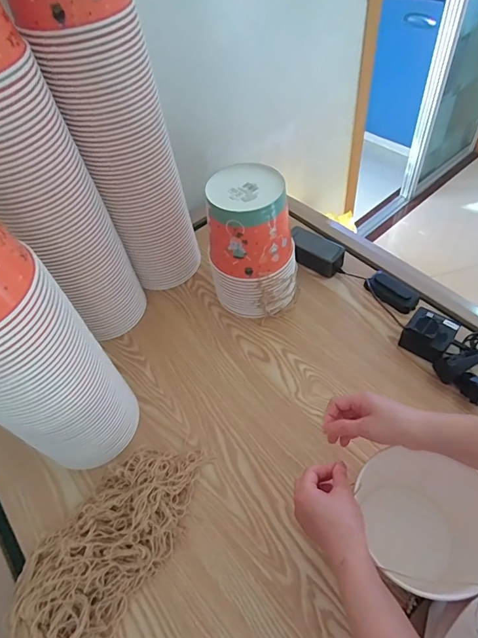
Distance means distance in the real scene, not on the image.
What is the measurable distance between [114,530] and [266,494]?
0.221 m

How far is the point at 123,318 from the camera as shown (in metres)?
0.780

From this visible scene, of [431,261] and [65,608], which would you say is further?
[431,261]

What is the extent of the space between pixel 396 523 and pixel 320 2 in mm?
1333

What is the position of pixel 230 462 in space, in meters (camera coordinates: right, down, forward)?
(-0.013, 0.230, 0.618)

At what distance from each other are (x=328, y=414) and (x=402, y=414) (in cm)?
8.9

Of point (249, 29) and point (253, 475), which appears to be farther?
point (249, 29)

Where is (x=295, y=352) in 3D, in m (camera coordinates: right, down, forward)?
(0.106, 0.063, 0.730)

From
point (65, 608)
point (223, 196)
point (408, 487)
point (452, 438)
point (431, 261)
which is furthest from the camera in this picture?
point (431, 261)

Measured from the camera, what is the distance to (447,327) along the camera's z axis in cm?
67.3

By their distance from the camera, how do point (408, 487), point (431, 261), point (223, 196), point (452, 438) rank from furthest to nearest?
1. point (431, 261)
2. point (223, 196)
3. point (408, 487)
4. point (452, 438)

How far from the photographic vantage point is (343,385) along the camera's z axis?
0.672 m

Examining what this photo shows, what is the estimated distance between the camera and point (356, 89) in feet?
4.593

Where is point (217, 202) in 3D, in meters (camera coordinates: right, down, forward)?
(-0.033, -0.179, 0.635)

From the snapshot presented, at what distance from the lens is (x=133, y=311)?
79.6 centimetres

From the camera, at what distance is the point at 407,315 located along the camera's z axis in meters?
0.751

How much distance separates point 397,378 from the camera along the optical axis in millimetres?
667

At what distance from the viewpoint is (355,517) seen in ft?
1.291

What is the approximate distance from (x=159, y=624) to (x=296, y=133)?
1.555m

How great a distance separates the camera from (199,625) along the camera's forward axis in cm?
49.1

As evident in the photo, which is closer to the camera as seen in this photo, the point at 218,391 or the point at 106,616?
the point at 106,616

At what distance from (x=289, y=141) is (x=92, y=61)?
1124 millimetres

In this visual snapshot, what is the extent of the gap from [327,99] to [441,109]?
0.798 metres
